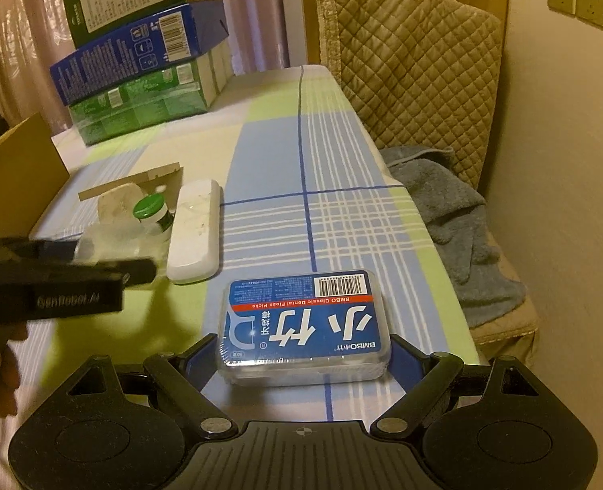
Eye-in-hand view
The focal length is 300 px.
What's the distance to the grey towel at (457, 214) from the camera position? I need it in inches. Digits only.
21.3
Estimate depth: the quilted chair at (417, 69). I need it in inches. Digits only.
20.2
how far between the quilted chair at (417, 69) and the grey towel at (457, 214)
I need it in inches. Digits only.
12.3
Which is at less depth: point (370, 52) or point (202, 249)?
point (202, 249)
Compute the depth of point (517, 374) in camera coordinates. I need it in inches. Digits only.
2.6
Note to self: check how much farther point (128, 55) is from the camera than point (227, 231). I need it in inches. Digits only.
3.7
